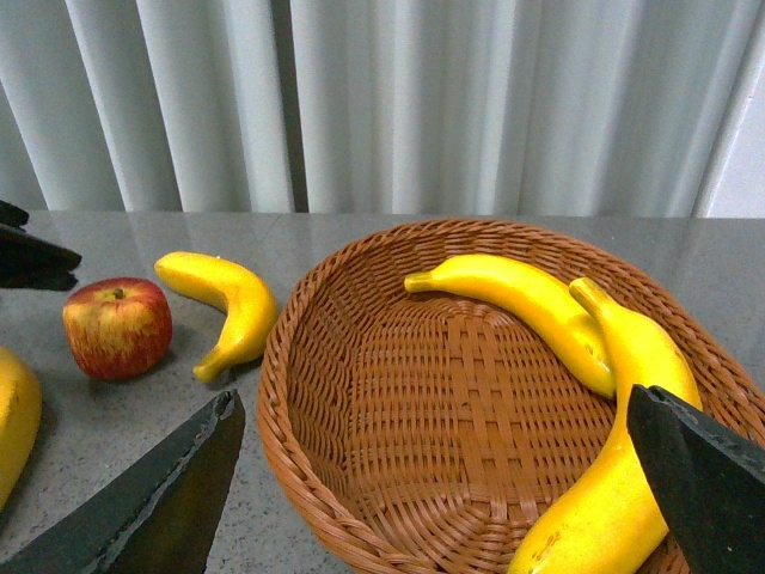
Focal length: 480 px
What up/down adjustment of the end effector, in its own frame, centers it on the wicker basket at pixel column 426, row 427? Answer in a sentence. The up/down move of the end effector in its own frame that lines it up with the wicker basket at pixel column 426, row 427 is 145 millimetres down.
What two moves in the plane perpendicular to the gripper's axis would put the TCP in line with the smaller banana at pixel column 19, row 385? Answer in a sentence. Aligning the claw with the smaller banana at pixel column 19, row 385 in the gripper frame takes 231 millimetres to the left and 124 millimetres down.
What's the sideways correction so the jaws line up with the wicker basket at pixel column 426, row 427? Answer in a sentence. The off-center distance of the wicker basket at pixel column 426, row 427 from the gripper centerline is 17 millimetres to the right.
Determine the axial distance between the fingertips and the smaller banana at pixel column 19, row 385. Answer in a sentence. In the pointing direction, the distance still to close between the jaws and the smaller banana at pixel column 19, row 385 is 145 millimetres.
